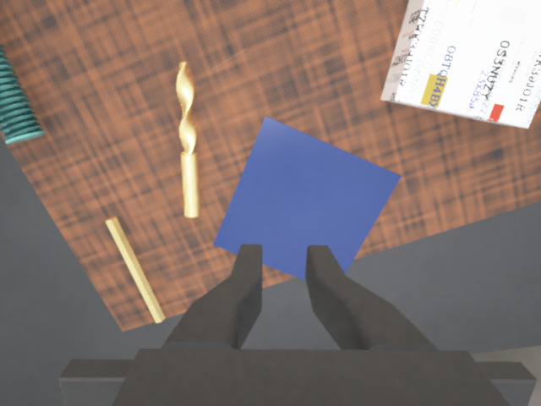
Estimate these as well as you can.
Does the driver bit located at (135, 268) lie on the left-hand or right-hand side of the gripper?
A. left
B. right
A
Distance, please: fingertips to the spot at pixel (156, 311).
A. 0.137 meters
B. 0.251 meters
A
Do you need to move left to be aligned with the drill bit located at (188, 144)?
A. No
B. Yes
B
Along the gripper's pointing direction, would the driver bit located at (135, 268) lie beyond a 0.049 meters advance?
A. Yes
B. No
A
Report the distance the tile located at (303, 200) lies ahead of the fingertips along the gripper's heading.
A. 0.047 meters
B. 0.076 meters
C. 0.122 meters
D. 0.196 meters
B
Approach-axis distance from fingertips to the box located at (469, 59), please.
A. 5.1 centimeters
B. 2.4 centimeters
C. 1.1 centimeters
A
